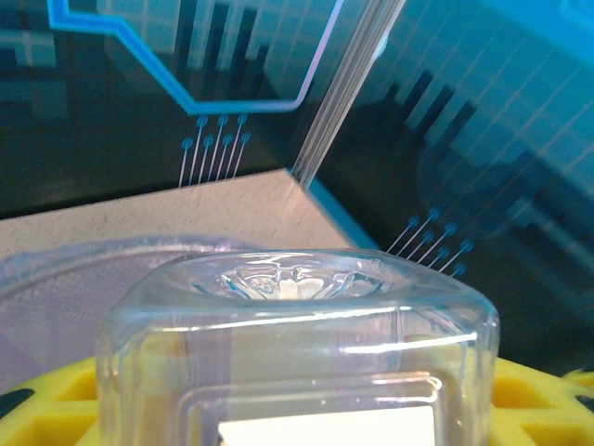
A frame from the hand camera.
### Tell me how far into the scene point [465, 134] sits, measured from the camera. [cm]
Its depth is about 54.0 centimetres.

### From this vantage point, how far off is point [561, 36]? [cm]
It's roughly 43.4 centimetres from the lens.

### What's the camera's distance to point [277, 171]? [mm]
Its depth is about 748 millimetres.

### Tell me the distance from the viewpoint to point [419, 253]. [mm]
It's roughly 644 millimetres from the lens.

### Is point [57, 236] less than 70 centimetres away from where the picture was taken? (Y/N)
Y

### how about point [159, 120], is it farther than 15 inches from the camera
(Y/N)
Y

